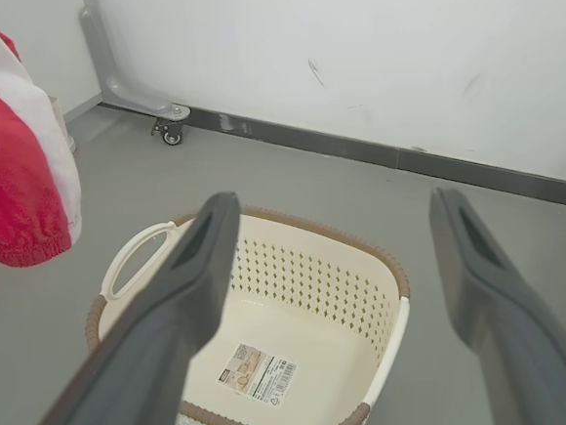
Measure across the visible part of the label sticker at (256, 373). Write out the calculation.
True span ≈ 7.6 cm
Opposite edges: (229, 362), (287, 386)
Span in the image = √((287 - 229)² + (386 - 362)²) = 63 px
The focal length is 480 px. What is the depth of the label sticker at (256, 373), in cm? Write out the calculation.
Distance = focal length · true span / span in the image = 480 · 7.6 / 63 = 57.9 cm
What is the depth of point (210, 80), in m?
0.912
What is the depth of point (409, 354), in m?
0.585
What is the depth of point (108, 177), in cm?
88.5
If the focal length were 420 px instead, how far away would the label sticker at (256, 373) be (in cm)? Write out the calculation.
Distance = focal length · true span / span in the image = 420 · 7.6 / 63 = 50.7 cm
